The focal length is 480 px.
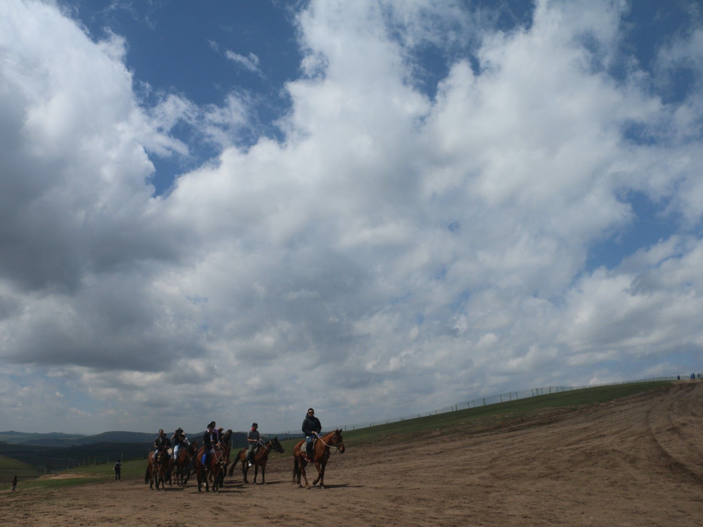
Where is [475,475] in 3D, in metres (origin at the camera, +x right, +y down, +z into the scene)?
(6.50, 11.11, 25.24)

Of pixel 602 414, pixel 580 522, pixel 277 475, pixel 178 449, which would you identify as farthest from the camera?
pixel 602 414

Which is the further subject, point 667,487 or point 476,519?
point 667,487

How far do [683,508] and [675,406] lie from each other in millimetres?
40986

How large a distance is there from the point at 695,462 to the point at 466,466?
11.5m

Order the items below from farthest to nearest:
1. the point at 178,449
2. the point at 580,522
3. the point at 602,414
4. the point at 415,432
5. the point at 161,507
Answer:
the point at 415,432 > the point at 602,414 > the point at 178,449 > the point at 161,507 > the point at 580,522

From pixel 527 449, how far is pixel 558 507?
16659mm

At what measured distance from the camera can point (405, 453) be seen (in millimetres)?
42028

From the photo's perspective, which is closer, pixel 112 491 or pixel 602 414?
pixel 112 491

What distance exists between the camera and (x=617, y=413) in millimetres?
50190

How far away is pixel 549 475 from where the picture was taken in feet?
79.1

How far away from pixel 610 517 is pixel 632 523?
92 centimetres

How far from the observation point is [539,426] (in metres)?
47.9

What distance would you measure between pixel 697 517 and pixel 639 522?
2183 millimetres

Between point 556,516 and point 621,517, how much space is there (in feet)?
6.73

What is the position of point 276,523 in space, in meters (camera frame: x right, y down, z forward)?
(-2.36, 8.16, 15.10)

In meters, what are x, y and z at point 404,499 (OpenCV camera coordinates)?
(2.10, 9.35, 19.07)

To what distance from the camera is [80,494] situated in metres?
28.8

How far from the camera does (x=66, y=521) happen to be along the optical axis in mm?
16382

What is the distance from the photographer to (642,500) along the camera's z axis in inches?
711

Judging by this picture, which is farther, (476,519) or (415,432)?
(415,432)

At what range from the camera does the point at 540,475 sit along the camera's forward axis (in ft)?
79.7

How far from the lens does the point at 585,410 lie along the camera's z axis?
186 feet
